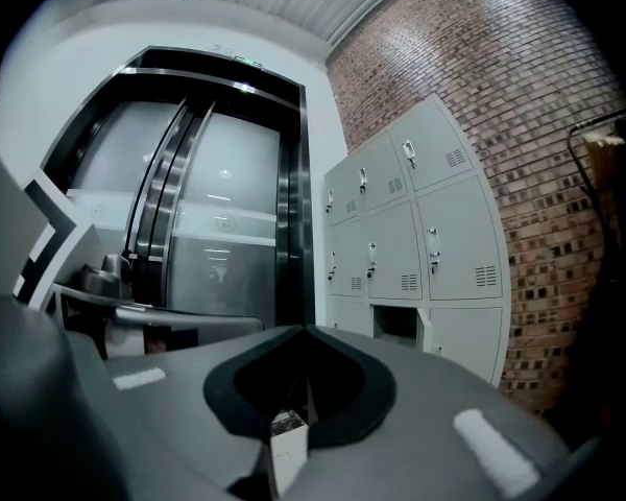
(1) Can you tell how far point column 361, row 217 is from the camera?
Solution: approx. 0.810 meters
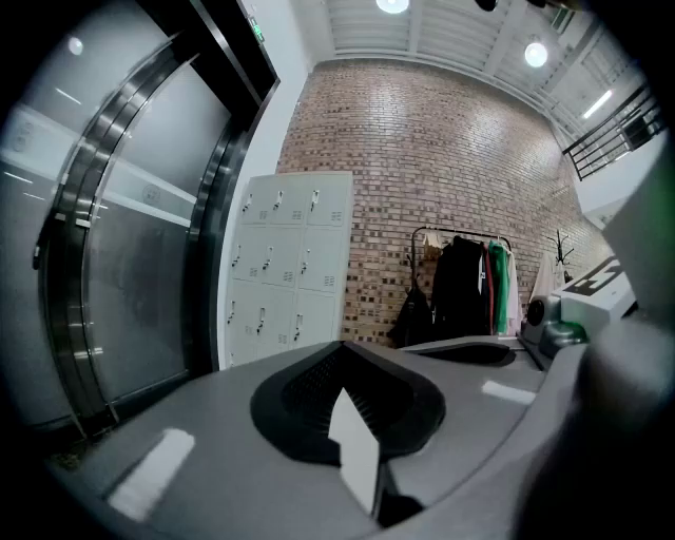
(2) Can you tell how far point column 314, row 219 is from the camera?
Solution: approx. 1.047 meters
